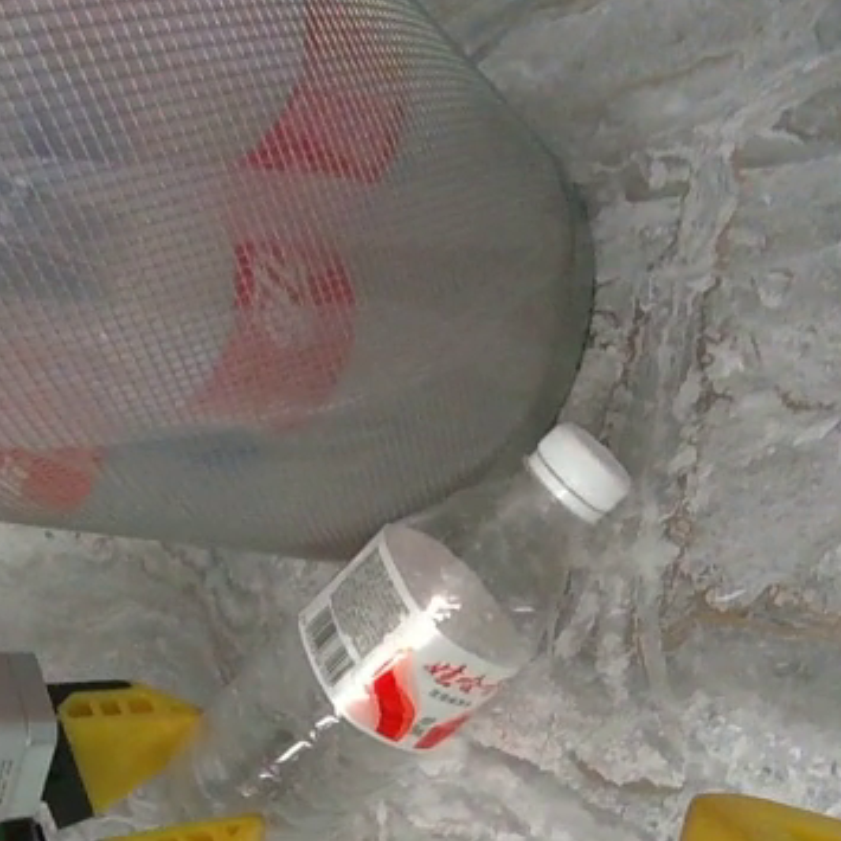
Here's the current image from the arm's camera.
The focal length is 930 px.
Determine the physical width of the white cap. about 2.1 cm
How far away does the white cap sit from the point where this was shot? about 29.6 cm
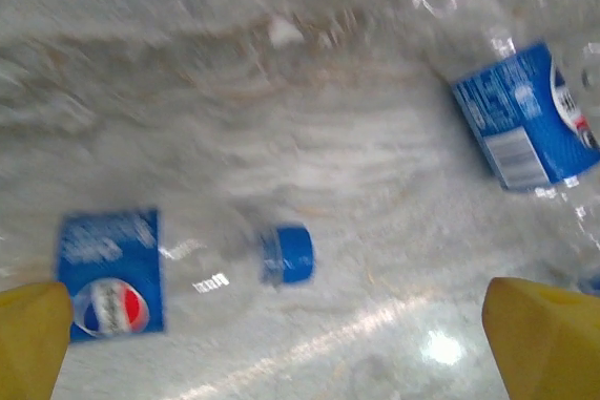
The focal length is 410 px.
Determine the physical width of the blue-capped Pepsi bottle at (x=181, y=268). about 7.4 cm
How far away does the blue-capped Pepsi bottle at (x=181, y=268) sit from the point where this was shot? about 22.7 cm
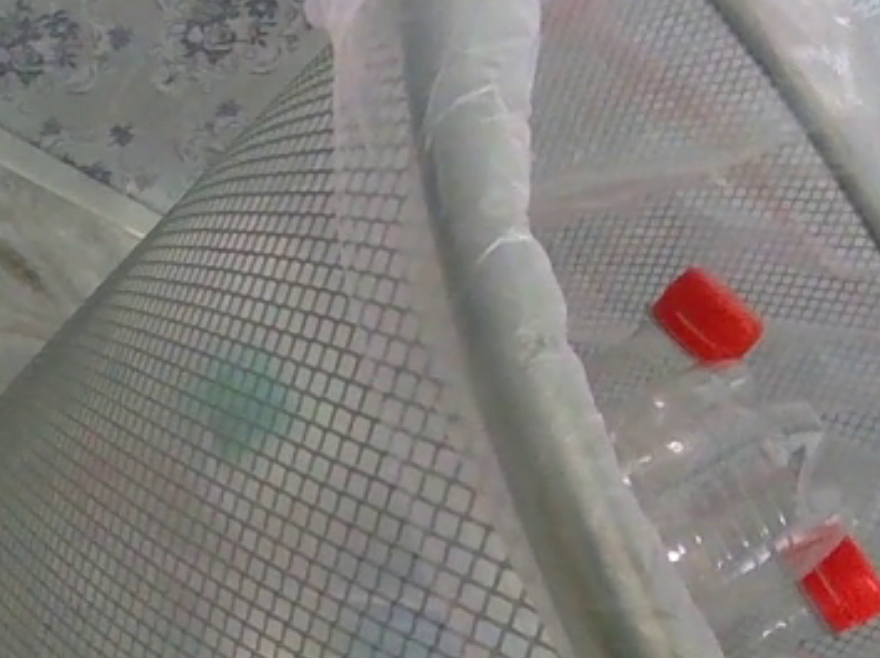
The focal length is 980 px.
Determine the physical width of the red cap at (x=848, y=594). about 1.9 cm
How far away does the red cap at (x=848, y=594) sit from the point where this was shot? about 26.5 cm
